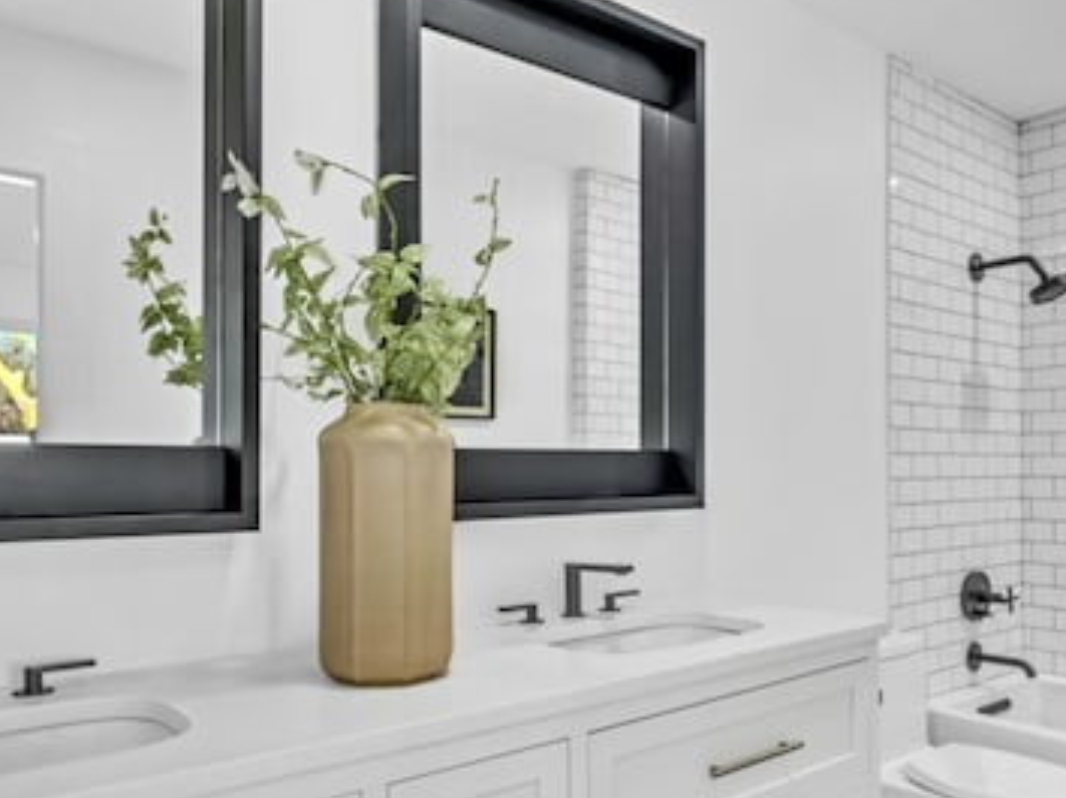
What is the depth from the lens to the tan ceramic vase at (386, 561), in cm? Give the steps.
Opposite edges: (386, 401), (386, 686)
Physical size across the line of sight ≈ 40.7 cm
Size in the image = 686 − 401 = 285 px
Focal length ≈ 930 px
Depth = focal length × physical size / size in the image = 930 × 40.7 / 285 = 132.8 cm
